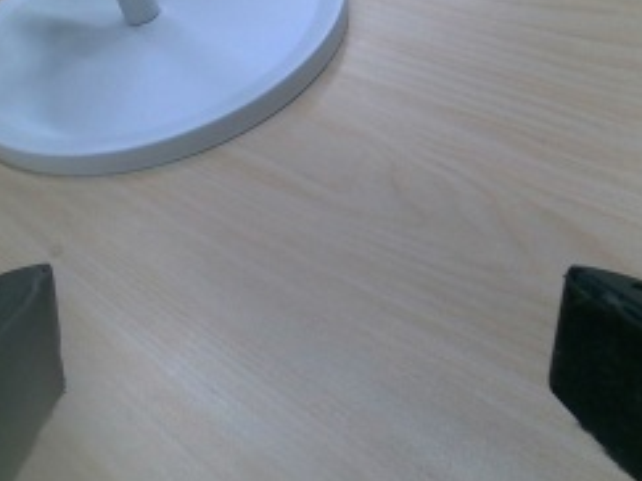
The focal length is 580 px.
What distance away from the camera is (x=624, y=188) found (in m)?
0.203

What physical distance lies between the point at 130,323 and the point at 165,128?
87 mm

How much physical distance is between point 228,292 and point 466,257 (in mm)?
79

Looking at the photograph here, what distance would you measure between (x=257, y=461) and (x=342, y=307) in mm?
54

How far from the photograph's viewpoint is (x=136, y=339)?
0.605 ft

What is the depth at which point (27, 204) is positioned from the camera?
23.0 centimetres

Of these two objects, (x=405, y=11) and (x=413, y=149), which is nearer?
(x=413, y=149)

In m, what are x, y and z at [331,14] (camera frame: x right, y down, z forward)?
(0.004, -0.103, 0.267)

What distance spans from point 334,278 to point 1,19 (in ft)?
0.843

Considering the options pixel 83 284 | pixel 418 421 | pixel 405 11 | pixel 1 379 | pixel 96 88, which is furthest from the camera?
pixel 405 11

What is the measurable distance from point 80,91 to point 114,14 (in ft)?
0.206

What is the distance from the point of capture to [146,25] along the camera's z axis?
28.3cm

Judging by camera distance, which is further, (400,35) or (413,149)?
(400,35)

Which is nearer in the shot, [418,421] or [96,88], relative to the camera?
[418,421]

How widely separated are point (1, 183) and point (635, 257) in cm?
24.4

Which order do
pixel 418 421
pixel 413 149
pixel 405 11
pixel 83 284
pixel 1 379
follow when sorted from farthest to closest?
pixel 405 11 → pixel 413 149 → pixel 83 284 → pixel 418 421 → pixel 1 379

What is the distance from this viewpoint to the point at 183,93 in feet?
0.806

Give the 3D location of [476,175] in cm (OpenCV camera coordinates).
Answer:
(5.5, -2.3, 21.3)

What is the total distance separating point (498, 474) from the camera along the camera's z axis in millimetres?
151

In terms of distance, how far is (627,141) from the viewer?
0.216 m

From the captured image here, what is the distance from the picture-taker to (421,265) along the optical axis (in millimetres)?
192

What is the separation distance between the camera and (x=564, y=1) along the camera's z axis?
0.891ft

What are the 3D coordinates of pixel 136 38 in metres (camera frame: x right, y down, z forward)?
(-0.092, -0.101, 0.279)
